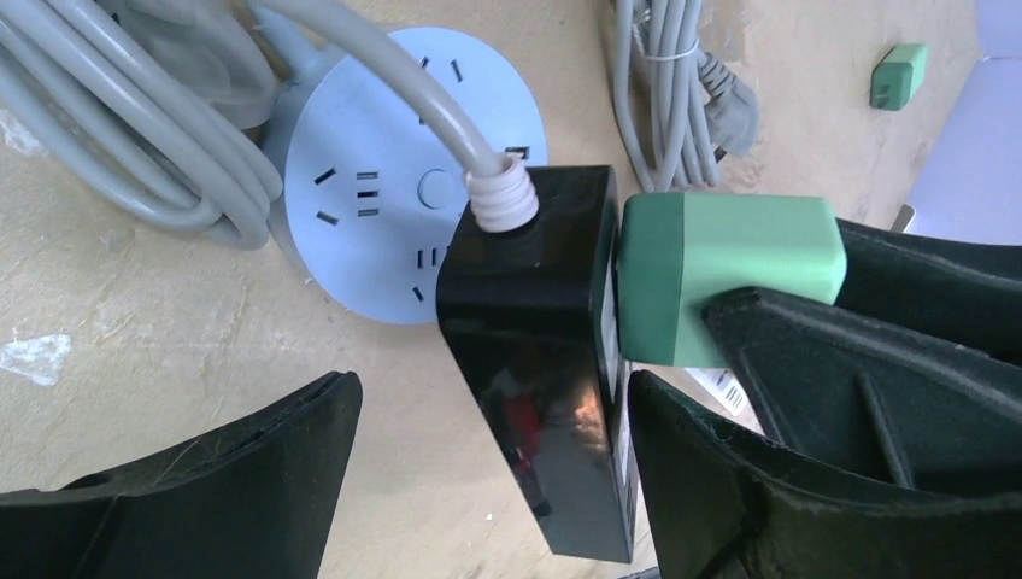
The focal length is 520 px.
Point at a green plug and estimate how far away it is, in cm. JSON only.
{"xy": [711, 244], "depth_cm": 10.7}
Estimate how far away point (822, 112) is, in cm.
42.8
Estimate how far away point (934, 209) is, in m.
0.67
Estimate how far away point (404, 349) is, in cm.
24.4
